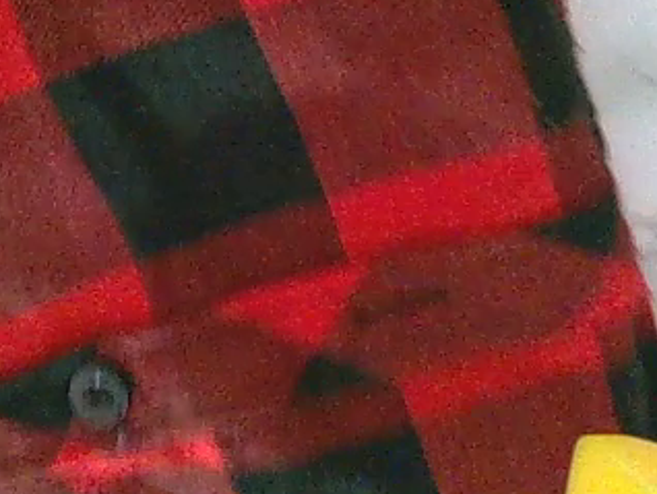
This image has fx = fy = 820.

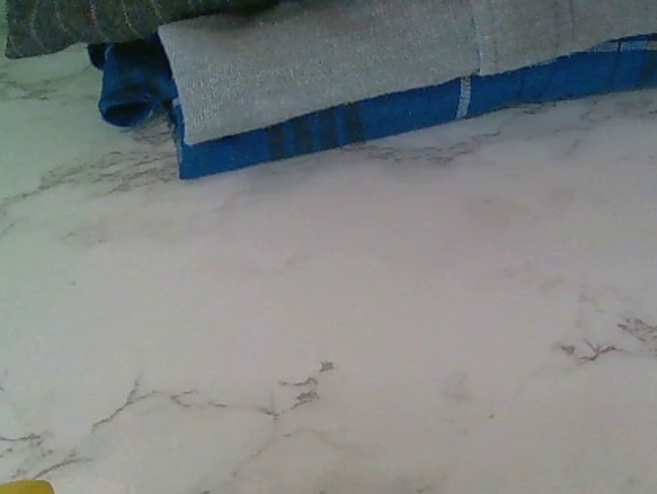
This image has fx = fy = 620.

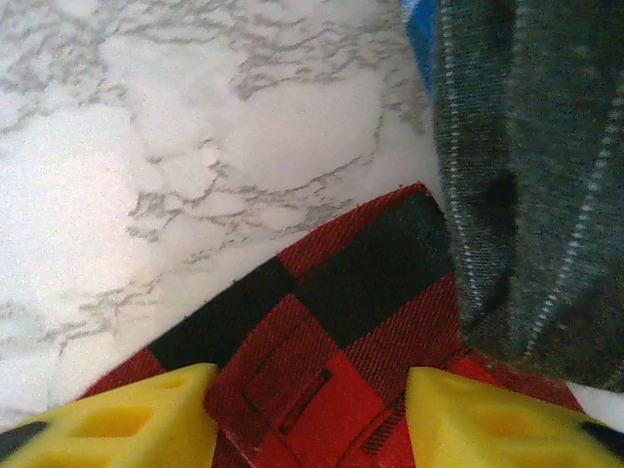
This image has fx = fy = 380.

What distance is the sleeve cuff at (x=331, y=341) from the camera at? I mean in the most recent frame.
Approximately 87 mm
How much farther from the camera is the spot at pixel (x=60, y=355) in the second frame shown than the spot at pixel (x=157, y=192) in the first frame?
38 mm
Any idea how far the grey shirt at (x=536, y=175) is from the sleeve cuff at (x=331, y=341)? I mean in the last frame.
Approximately 57 mm
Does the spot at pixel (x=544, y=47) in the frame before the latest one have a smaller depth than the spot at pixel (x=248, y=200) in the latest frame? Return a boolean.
False
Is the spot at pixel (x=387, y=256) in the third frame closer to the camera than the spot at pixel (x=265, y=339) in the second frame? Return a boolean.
True
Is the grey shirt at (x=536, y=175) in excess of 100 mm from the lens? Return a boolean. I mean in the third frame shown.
False
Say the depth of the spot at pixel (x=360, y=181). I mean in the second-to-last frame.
Approximately 215 mm
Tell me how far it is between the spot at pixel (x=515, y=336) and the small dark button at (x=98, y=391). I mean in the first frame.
Approximately 81 mm
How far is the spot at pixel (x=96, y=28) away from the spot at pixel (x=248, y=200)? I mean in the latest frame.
Approximately 51 mm
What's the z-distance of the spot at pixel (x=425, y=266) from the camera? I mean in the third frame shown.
Approximately 89 mm
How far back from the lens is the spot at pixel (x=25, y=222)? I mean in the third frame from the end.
Approximately 146 mm
